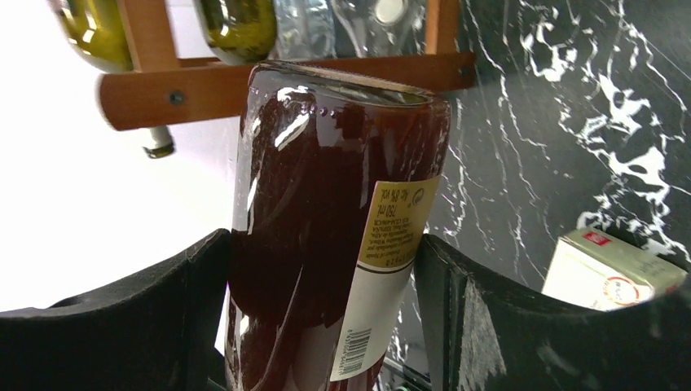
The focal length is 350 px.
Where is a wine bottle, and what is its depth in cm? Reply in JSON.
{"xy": [344, 132], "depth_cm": 9.4}
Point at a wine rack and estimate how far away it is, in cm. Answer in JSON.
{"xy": [176, 90], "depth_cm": 19.4}
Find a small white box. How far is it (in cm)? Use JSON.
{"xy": [605, 276], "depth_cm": 20.5}
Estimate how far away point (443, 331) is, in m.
0.106
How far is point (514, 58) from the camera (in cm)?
26.2
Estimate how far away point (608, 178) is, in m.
0.224
